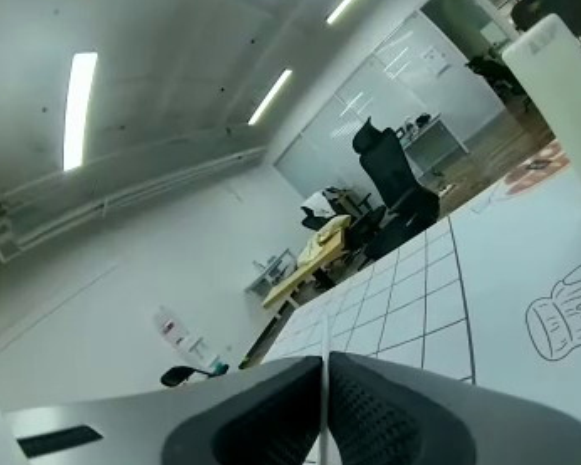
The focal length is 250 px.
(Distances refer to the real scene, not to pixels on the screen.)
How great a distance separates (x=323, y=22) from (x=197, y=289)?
17.081 ft

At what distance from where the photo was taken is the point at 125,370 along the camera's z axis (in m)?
2.501

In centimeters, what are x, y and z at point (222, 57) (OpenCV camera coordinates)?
(-118.9, -284.1, 367.2)

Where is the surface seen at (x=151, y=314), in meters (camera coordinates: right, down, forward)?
(-1.773, 1.034, 3.019)

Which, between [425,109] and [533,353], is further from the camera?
[425,109]

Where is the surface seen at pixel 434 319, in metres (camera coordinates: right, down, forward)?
(0.158, 0.100, 0.248)

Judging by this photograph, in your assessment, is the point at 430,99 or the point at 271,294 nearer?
the point at 271,294

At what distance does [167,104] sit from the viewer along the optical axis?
12.226 ft

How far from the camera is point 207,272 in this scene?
374.7 centimetres

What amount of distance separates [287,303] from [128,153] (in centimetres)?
328.9

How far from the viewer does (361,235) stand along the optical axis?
6.493 feet

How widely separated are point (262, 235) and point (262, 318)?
1.548 metres

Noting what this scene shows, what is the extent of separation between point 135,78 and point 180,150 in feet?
5.319

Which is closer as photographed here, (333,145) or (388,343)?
(388,343)

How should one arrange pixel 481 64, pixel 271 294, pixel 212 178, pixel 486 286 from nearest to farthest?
1. pixel 486 286
2. pixel 271 294
3. pixel 481 64
4. pixel 212 178

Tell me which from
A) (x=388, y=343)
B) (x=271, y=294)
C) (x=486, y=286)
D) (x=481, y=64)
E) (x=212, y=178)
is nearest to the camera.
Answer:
(x=486, y=286)

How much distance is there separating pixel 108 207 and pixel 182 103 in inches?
84.07

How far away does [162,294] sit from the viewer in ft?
10.594

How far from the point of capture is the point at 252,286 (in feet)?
12.792

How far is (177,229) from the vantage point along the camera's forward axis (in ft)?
12.771

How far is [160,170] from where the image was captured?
152.39 inches

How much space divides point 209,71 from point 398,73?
331.1 centimetres

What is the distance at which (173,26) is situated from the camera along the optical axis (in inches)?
100.58
